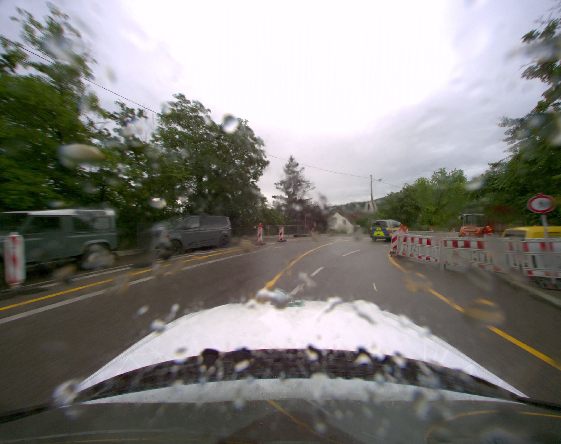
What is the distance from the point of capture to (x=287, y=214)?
29.0m

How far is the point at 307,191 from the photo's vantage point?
35.6m

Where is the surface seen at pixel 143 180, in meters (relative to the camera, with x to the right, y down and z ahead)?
(-9.06, -2.55, 13.48)

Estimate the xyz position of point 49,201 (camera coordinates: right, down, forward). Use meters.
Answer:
(-8.46, -0.68, 7.54)

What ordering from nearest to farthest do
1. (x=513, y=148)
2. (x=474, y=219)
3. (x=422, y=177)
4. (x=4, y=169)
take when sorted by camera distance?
(x=4, y=169) → (x=513, y=148) → (x=474, y=219) → (x=422, y=177)

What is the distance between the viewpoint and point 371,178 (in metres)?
32.6

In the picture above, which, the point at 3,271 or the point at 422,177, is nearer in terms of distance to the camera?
the point at 3,271

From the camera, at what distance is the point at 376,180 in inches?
1262

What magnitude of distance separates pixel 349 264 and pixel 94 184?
1177cm

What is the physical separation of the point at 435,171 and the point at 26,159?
57.6 metres

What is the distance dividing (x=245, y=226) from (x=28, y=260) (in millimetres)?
16064

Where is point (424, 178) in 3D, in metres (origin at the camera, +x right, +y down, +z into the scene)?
(28.92, -8.65, 43.33)

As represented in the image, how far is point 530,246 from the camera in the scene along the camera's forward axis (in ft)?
18.0

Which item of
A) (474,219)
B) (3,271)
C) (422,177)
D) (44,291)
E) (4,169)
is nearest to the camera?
(44,291)

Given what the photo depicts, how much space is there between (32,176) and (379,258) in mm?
13489

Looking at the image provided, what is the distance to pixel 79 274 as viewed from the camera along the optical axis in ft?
20.5

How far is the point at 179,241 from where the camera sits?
9998 mm

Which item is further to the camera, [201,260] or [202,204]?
[202,204]

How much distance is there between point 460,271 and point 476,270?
17.1 inches

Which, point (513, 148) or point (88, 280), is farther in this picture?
point (513, 148)

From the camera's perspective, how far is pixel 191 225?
11757mm

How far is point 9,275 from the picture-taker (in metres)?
4.51

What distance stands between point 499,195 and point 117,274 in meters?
18.7
